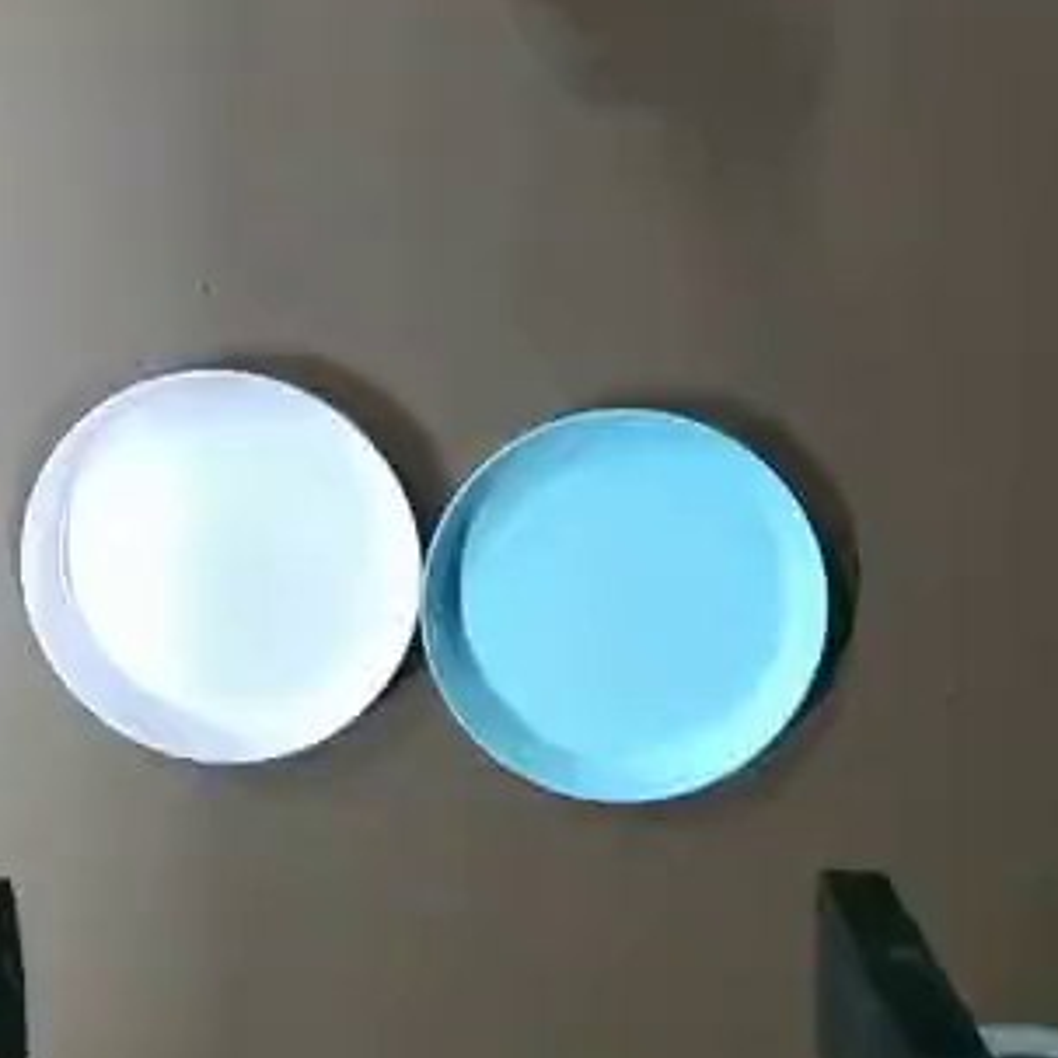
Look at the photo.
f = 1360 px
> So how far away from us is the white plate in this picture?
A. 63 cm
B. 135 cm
A
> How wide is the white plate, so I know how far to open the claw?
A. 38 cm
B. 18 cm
B
